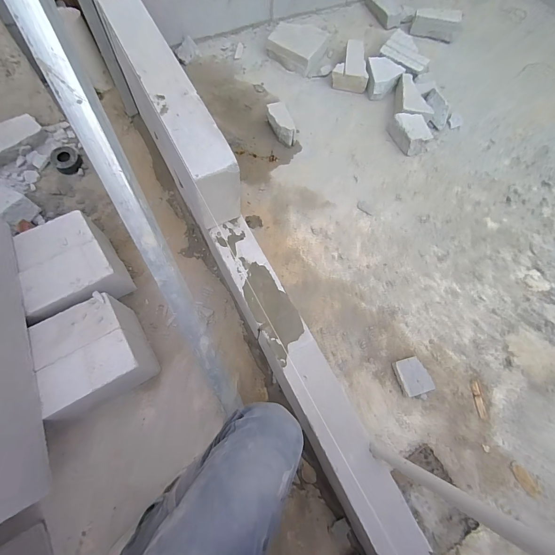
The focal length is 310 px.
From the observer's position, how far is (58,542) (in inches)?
27.51

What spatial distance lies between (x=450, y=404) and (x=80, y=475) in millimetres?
992

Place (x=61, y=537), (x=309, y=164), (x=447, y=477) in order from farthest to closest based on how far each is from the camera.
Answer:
(x=309, y=164) → (x=447, y=477) → (x=61, y=537)

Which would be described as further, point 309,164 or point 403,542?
point 309,164

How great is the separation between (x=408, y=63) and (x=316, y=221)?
757mm

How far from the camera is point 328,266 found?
0.983 metres

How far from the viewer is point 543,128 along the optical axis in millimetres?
1194

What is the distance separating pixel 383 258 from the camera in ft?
3.304

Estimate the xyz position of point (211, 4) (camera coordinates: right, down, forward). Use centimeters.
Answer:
(-24.0, -99.9, 112.2)

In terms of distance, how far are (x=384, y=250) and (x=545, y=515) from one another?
80.5 centimetres

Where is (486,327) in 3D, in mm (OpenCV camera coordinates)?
(649, 156, 953)

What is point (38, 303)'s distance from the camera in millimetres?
683

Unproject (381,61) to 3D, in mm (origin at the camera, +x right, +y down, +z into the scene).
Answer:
(402, -832, 1183)

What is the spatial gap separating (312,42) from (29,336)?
135.4 centimetres

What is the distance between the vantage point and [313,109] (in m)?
1.171

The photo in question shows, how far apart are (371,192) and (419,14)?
0.852 m

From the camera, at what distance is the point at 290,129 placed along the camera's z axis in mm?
1057

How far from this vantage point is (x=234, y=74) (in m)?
1.190

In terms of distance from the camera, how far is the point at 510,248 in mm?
1033

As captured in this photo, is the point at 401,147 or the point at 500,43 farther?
the point at 500,43

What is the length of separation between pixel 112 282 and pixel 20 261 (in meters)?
0.200

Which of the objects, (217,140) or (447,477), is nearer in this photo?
(217,140)

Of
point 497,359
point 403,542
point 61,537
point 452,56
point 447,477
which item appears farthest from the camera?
point 452,56
